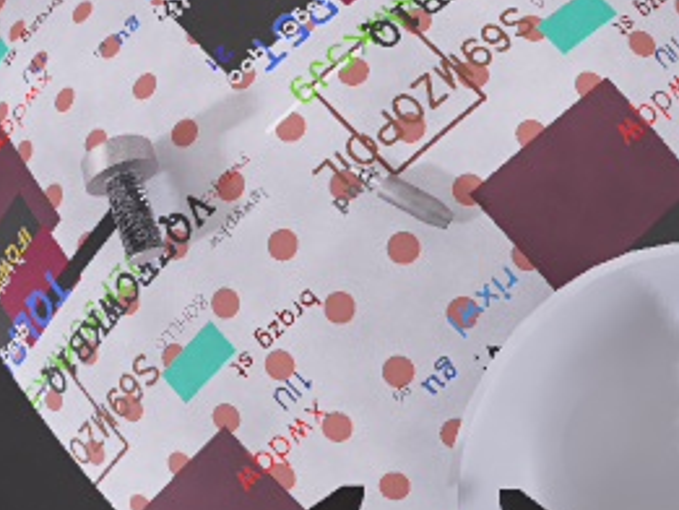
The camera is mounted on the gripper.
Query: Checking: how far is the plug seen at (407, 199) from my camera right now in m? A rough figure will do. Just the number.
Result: 0.19
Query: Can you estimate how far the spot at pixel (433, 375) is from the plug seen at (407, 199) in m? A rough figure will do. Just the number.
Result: 0.06
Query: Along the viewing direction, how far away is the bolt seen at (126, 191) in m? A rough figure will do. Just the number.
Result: 0.19
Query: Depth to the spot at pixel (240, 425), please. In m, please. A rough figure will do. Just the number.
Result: 0.20
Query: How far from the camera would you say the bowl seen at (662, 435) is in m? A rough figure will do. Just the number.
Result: 0.17
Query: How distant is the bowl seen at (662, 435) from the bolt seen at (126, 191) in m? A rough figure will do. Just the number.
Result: 0.23
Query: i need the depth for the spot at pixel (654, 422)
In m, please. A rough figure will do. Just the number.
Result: 0.17
